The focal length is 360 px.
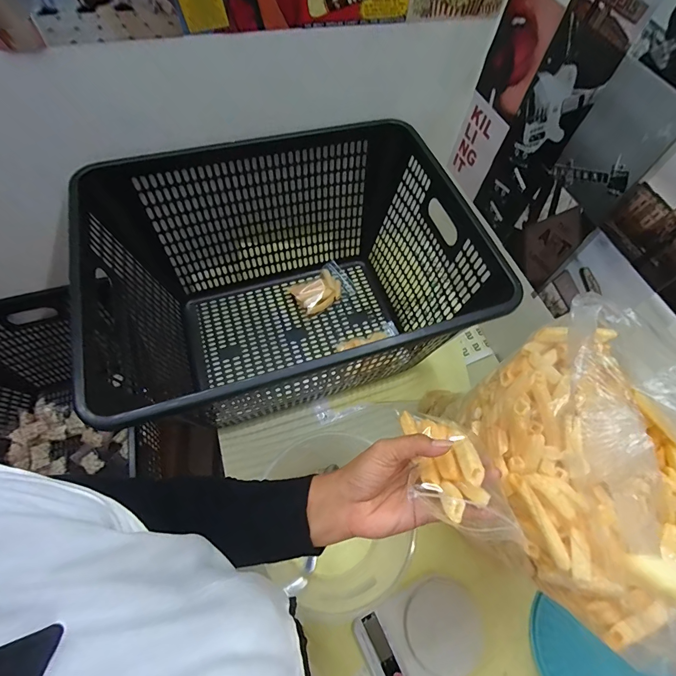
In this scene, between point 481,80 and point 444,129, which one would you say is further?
point 444,129

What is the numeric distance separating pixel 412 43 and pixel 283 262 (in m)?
0.466

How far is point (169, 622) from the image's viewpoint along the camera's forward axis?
8.51 inches

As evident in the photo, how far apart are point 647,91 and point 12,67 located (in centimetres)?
70.3

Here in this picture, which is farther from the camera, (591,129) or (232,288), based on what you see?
(232,288)

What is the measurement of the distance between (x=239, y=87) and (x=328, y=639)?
87.0 centimetres

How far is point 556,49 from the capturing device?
1.629 ft

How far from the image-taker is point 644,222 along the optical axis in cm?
44.9

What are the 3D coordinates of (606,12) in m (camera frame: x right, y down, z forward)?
(0.319, -0.387, 0.429)

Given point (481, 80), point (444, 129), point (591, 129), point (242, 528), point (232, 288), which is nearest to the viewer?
point (242, 528)

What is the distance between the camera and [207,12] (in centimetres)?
50.8

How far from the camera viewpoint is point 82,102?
0.454 m

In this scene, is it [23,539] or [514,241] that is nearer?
[23,539]

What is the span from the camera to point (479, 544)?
63.0 centimetres

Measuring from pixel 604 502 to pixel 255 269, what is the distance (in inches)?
28.66

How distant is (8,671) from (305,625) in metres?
0.503

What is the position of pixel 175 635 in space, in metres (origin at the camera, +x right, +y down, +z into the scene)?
(-0.096, 0.176, 0.212)

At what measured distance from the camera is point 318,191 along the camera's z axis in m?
0.733

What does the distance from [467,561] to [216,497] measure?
1.590 feet

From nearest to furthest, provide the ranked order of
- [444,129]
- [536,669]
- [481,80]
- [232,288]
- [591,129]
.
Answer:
[591,129], [536,669], [481,80], [444,129], [232,288]

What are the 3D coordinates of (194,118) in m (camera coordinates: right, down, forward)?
(-0.236, -0.362, 0.593)

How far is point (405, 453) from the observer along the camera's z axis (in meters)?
0.318

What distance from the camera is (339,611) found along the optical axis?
1.816ft
